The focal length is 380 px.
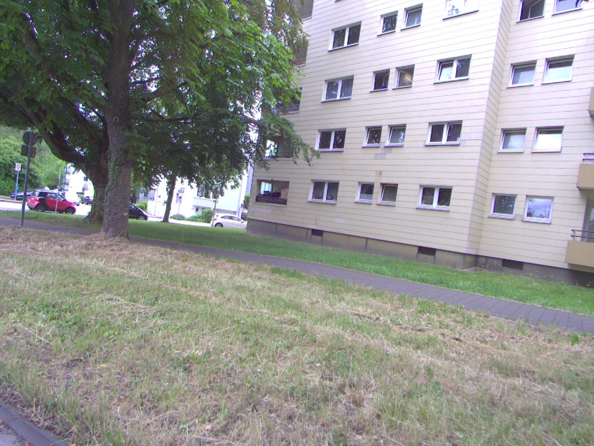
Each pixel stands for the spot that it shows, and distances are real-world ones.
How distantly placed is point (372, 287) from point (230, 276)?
10.2 ft

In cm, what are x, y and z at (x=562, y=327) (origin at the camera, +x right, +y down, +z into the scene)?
(436, 165, 625)

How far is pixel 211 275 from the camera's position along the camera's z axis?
673 cm

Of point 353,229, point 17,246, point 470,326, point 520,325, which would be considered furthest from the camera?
point 353,229

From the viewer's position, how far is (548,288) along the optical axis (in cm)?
1217

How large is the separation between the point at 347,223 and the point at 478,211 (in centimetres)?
607

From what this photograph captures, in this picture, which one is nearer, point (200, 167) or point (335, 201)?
point (335, 201)

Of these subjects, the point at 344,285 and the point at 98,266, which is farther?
the point at 344,285

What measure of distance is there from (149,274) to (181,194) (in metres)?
40.1

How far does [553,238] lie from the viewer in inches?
575

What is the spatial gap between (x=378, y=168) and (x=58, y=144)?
14181mm

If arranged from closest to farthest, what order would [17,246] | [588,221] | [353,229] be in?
[17,246], [588,221], [353,229]

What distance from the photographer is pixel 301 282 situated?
7555 millimetres

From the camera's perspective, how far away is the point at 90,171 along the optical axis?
55.7 ft

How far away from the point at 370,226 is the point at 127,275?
1373 cm

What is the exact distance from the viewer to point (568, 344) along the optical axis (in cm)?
531

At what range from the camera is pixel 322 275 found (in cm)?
868

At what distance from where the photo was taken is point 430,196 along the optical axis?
17168 millimetres

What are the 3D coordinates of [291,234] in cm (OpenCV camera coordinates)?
(-30, 62, 2175)

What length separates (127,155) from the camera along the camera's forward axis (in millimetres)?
9558

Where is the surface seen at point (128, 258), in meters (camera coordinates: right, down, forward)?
(-3.28, 0.66, 7.48)

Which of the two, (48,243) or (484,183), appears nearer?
(48,243)

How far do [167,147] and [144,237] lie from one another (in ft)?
21.7
